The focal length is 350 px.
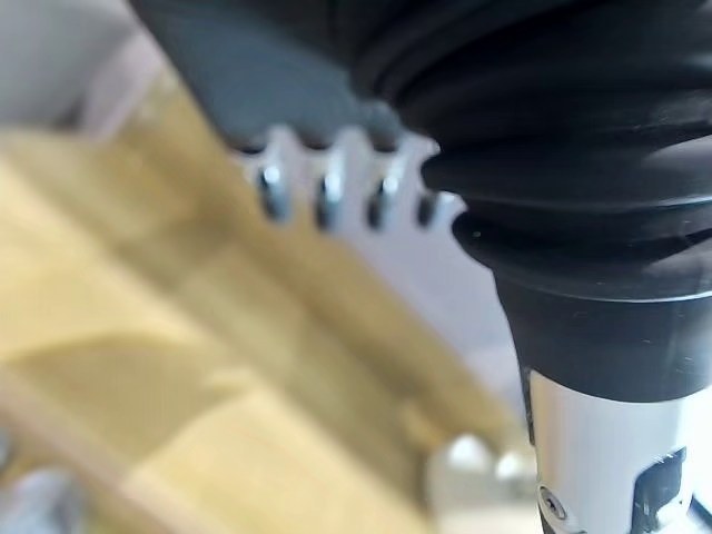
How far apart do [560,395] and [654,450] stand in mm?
18

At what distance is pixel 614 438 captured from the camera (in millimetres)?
68

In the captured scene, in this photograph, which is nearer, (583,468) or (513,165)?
(513,165)

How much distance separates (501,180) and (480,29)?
0.067 feet

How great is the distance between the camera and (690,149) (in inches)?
1.69

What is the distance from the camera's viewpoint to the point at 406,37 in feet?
0.17

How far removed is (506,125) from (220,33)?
0.05 meters

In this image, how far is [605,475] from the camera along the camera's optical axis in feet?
0.25

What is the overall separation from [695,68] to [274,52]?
0.06m

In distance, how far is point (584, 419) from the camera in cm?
7.1

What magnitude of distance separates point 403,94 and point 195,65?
4.0 centimetres

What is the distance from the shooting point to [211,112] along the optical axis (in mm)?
80

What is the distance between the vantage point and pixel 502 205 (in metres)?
0.06

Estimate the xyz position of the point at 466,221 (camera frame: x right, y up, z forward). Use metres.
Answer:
(0.021, 0.013, 0.071)

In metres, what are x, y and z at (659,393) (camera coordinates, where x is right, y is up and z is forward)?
(0.051, -0.018, 0.060)

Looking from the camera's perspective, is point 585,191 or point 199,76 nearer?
point 585,191

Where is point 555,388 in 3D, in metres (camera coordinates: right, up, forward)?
(0.040, -0.021, 0.072)

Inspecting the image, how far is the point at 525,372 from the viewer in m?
0.08

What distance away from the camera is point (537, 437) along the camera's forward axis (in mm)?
86
